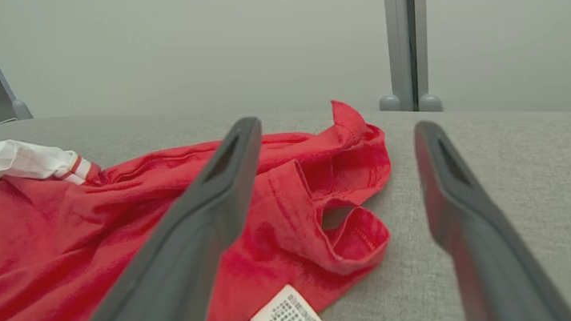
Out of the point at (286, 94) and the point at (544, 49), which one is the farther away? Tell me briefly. The point at (286, 94), I'd say.
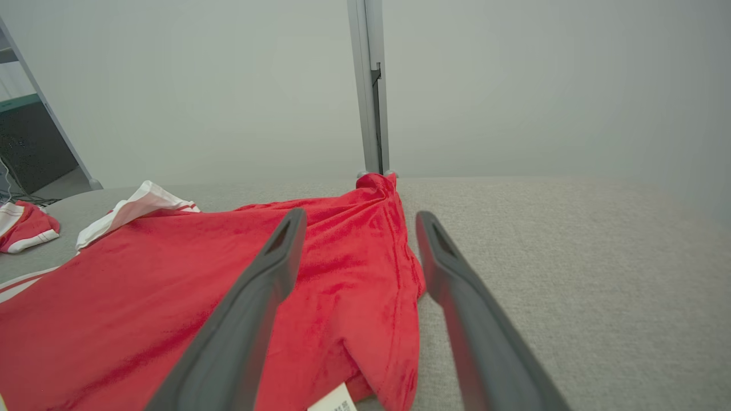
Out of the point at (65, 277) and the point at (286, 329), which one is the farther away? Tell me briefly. The point at (65, 277), I'd say.
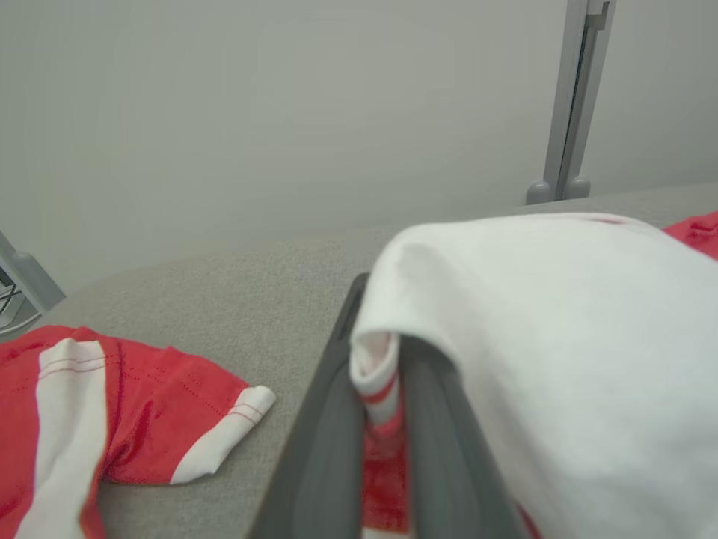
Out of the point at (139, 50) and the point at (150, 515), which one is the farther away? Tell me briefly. The point at (139, 50), I'd say.
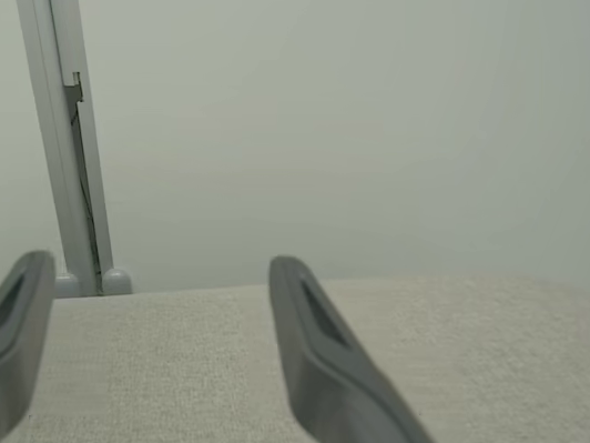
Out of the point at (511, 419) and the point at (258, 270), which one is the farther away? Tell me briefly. The point at (258, 270), I'd say.
